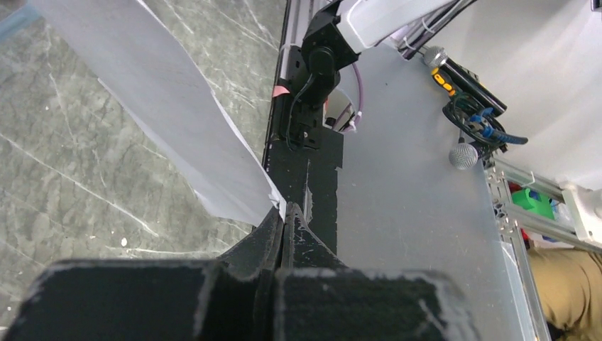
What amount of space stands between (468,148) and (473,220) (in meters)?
0.14

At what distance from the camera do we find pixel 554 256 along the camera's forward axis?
787 millimetres

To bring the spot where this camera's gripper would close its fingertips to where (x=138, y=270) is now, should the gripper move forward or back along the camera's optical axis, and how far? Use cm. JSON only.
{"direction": "back", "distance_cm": 11.6}

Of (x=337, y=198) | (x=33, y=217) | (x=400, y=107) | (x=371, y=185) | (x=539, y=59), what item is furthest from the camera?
(x=539, y=59)

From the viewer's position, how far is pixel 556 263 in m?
0.77

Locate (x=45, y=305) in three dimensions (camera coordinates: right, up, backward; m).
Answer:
(-0.026, -0.014, -0.031)

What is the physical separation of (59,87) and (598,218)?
3.510 feet

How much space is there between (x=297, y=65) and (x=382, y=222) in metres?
0.30

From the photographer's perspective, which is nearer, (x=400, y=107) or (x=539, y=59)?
(x=400, y=107)

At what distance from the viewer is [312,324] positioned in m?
0.03

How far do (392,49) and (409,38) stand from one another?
45 millimetres

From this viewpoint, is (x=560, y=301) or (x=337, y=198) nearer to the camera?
(x=337, y=198)

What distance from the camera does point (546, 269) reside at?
29.72 inches

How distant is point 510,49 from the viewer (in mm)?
960

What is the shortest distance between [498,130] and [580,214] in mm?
327

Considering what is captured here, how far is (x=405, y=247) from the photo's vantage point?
483 mm

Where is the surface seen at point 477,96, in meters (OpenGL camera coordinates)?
(0.421, 0.179, -0.722)

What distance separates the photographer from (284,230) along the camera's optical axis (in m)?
0.10

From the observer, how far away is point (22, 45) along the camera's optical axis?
1.140 feet

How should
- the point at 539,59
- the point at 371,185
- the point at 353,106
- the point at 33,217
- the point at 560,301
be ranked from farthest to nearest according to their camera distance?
the point at 539,59 → the point at 560,301 → the point at 353,106 → the point at 371,185 → the point at 33,217

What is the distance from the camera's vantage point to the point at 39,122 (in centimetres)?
32.4

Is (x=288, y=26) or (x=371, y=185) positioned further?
(x=288, y=26)

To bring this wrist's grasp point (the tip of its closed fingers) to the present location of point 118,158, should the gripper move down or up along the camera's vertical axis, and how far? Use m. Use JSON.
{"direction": "up", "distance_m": 0.034}

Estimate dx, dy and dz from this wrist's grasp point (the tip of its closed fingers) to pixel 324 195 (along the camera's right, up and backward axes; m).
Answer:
(0.041, -0.016, -0.301)

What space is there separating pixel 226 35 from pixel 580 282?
3.211 feet

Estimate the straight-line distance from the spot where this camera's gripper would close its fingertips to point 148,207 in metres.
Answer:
0.25

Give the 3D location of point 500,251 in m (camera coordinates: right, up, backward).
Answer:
(0.394, -0.156, -0.596)
